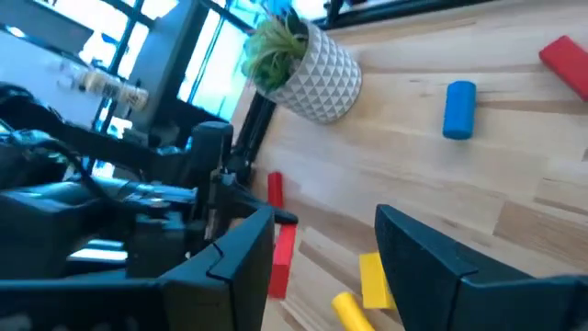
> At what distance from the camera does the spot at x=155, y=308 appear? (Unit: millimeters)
Maybe 36 millimeters.
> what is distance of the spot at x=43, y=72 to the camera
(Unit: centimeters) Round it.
206 centimeters.
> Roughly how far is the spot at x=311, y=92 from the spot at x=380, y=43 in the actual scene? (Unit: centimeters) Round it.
approx 16 centimeters
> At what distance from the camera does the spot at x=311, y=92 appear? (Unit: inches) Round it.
That's 18 inches.
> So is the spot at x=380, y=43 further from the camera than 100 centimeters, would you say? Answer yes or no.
no
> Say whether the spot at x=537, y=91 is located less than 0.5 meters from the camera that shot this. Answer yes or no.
yes
